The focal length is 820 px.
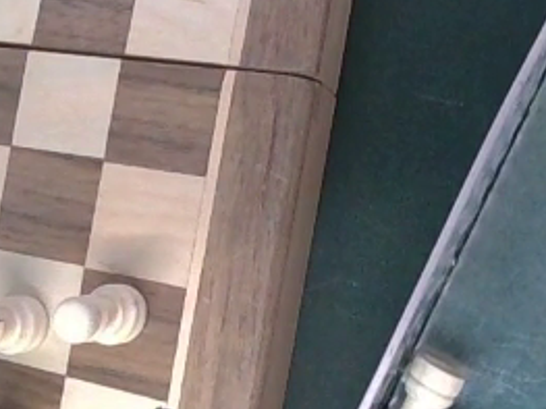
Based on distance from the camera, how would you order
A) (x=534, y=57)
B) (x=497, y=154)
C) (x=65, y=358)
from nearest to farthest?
(x=534, y=57) < (x=497, y=154) < (x=65, y=358)

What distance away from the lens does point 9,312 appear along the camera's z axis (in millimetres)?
210

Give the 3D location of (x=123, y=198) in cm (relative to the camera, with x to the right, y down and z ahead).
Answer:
(-4.0, -0.2, 21.8)

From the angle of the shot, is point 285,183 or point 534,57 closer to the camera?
point 534,57

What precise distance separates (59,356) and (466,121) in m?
0.126

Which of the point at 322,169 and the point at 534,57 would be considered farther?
the point at 322,169

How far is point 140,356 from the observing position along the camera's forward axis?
0.697 ft

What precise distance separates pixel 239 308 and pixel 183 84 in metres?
0.061

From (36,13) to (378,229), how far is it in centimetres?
11.5

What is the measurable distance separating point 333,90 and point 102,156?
65 millimetres

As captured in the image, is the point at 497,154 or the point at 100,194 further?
the point at 100,194

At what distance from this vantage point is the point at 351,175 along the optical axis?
0.740 feet

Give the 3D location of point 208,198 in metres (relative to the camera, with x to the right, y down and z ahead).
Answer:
(-0.017, -0.002, 0.211)

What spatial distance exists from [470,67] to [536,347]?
0.075 meters

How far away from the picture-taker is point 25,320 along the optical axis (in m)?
0.215

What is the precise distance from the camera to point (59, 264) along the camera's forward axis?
0.728ft

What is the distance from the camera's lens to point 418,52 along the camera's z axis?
0.733ft

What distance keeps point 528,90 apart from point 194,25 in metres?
0.088

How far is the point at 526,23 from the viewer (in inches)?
8.51

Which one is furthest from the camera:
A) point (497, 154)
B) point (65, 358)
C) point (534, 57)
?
point (65, 358)

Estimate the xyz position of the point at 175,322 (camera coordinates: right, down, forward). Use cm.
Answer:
(-2.5, 3.0, 21.0)

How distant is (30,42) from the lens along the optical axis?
9.09 inches

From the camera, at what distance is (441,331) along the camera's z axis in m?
0.211
